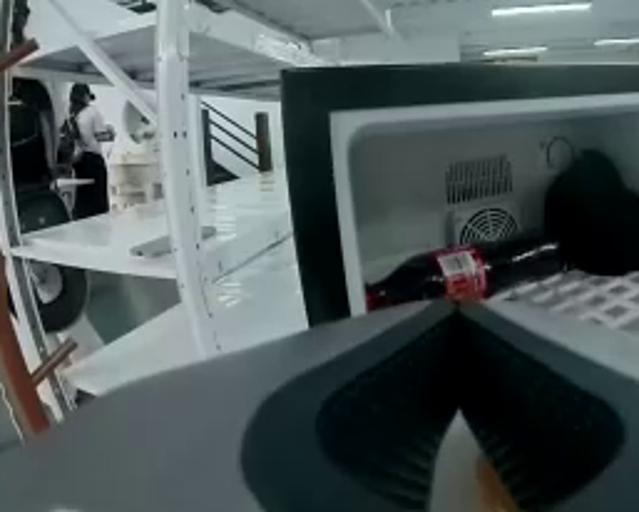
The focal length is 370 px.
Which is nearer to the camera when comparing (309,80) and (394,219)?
(309,80)

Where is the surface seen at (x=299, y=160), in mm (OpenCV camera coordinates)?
(-10, -44, 177)

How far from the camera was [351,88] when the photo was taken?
16.8cm

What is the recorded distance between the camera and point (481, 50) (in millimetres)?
3930

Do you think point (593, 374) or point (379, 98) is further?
point (379, 98)

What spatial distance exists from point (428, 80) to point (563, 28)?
4.893 meters

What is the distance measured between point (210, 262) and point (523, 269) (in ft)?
1.709

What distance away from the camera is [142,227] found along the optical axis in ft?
3.067

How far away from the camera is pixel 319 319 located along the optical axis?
0.663ft

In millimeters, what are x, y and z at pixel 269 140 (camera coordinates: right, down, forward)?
(-625, -1315, 4424)

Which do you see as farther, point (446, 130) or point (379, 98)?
point (446, 130)

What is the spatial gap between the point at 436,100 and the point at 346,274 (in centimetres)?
10.0

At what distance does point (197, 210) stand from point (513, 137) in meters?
0.501

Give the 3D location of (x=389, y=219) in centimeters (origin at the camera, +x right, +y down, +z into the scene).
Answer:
(7.2, -3.6, 40.2)

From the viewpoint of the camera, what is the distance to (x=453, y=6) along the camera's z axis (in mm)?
3492

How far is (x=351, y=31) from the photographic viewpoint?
203.1cm

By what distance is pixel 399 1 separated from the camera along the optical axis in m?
3.656

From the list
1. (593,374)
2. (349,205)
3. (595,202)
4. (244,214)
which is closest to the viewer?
(593,374)

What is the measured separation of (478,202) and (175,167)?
454 mm

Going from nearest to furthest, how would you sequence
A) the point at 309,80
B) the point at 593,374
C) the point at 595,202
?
the point at 593,374
the point at 309,80
the point at 595,202

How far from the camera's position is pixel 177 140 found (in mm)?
589

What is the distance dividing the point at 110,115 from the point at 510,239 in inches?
183.83

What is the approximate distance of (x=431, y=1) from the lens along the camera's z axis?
3.543 meters
